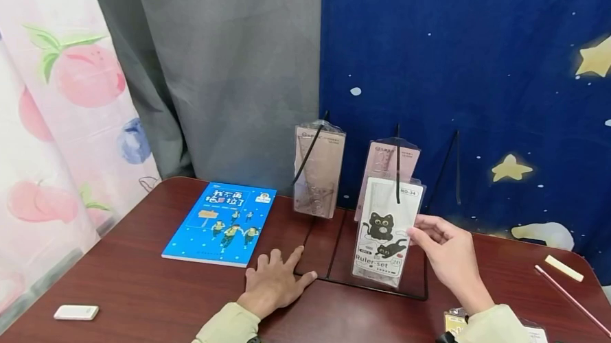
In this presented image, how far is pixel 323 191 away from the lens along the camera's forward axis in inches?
24.60

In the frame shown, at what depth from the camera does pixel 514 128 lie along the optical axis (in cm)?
51.9

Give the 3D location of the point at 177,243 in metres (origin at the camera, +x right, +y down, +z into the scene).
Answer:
(-0.234, 0.149, 0.644)

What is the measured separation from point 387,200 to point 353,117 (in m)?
0.20

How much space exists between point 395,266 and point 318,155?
9.67 inches

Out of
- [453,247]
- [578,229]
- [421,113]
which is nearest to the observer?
[453,247]

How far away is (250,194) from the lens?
754 millimetres

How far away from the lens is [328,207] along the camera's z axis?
64.5cm

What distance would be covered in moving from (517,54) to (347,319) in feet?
1.76

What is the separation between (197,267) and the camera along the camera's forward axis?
0.62 metres

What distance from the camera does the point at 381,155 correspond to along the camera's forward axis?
0.54 m

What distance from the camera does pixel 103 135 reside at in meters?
0.65

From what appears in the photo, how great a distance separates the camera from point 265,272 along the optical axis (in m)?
0.55

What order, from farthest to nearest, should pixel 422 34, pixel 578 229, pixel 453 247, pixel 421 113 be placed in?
pixel 578 229 → pixel 421 113 → pixel 422 34 → pixel 453 247

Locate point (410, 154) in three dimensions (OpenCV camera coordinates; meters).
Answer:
(0.175, -0.032, 0.525)

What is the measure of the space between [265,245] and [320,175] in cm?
18.9

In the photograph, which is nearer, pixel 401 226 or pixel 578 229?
pixel 401 226

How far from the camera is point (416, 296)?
0.57 meters

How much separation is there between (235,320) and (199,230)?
0.27m

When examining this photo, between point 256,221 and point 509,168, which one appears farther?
point 256,221

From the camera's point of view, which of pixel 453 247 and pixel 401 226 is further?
pixel 401 226

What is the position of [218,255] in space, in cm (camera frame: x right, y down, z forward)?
(-15.7, 17.2, 62.4)

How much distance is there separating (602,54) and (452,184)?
0.33 metres
